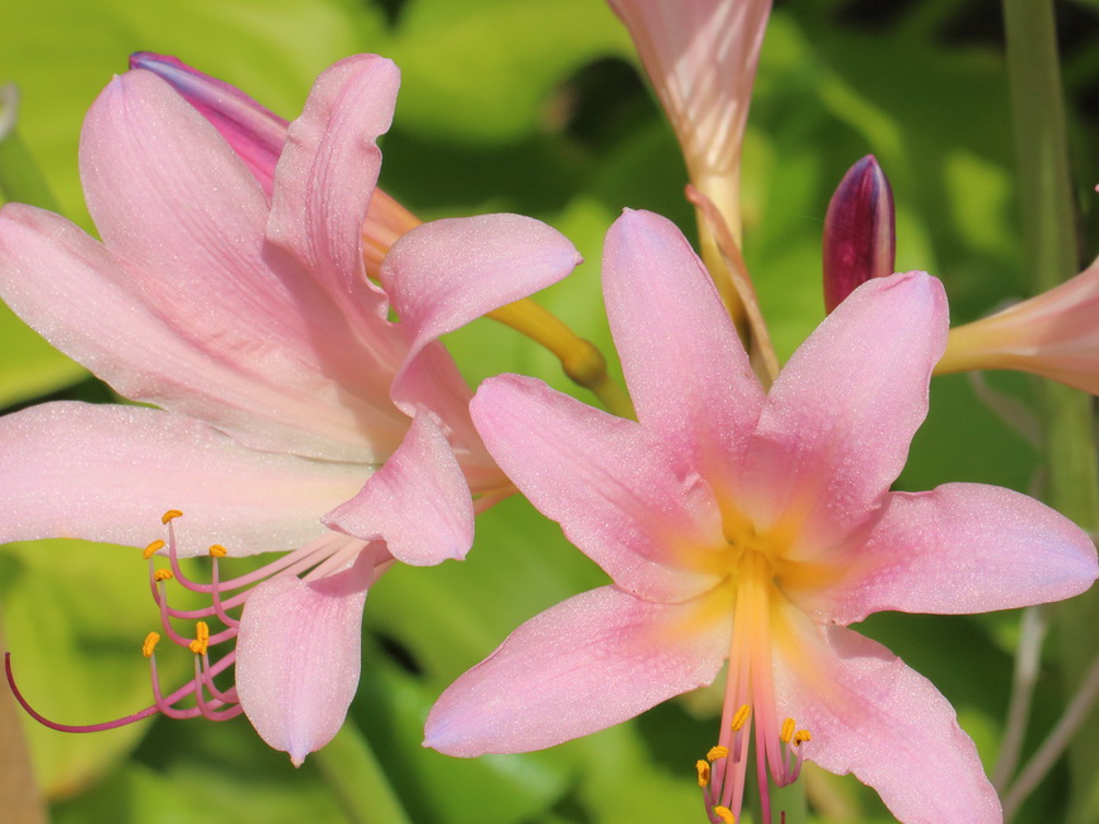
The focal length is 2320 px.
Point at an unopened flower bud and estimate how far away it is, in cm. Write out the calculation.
Position in the image: (858, 231)
Edges: (830, 312), (871, 155)
Size in pixels = √((871 − 830)² + (312 − 155)²) = 162 px
Physical size ≈ 1.9 cm
Depth = focal length × physical size / size in pixels = 2320 × 1.9 / 162 = 27.2 cm
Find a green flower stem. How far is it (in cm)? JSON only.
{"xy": [1069, 439], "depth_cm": 34.0}
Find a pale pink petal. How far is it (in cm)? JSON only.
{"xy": [124, 483], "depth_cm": 28.2}
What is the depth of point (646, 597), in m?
0.270
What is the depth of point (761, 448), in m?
0.263
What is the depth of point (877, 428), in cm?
25.7
